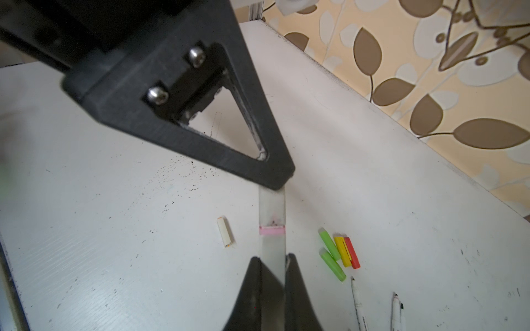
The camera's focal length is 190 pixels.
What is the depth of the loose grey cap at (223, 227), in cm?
25.6
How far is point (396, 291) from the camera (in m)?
0.28
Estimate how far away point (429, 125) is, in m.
0.49
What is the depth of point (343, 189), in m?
0.35
